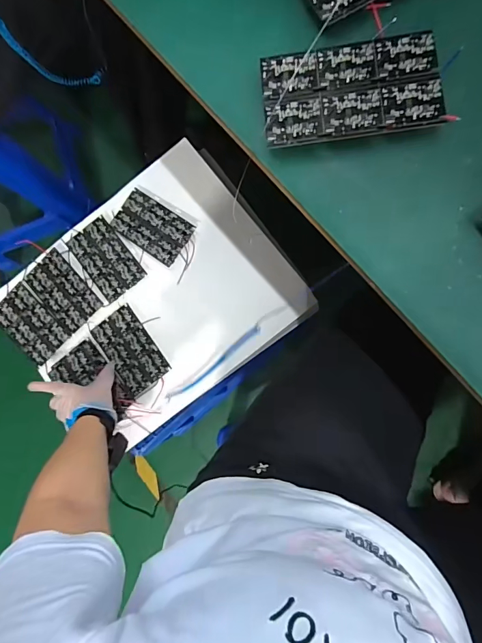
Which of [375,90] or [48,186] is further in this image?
[48,186]

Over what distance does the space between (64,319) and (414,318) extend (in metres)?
0.641

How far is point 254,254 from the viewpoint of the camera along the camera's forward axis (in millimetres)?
711

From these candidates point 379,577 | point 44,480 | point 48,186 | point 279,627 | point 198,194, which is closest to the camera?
point 279,627

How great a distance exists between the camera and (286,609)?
223 millimetres

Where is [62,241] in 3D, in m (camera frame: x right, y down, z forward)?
(-0.353, -0.157, 0.763)

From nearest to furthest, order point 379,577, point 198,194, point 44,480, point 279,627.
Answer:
point 279,627 < point 379,577 < point 44,480 < point 198,194

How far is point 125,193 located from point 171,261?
0.171m

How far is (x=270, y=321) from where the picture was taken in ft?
2.279

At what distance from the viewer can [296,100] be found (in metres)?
0.350

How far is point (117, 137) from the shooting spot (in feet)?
3.536

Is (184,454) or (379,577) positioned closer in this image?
(379,577)

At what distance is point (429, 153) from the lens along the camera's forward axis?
0.346 meters

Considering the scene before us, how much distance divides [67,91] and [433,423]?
1239mm

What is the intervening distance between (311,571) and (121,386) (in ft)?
1.747

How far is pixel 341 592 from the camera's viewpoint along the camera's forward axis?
24.8cm

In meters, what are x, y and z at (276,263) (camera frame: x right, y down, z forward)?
(0.064, -0.105, 0.700)

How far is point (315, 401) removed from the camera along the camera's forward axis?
0.522 metres

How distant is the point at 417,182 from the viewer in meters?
0.346

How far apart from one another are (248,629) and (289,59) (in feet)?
1.428

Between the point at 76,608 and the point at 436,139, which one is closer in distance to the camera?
the point at 76,608

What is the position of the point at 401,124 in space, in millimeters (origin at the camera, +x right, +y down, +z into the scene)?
(139, -171, 335)

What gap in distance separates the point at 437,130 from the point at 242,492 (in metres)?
0.421
